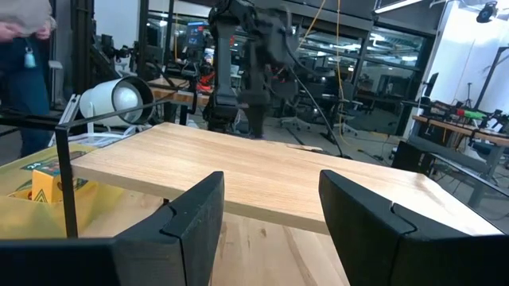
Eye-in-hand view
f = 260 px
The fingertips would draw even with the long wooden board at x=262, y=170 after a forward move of 16.8 centimetres.
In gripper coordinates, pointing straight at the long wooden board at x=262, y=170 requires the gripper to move down.
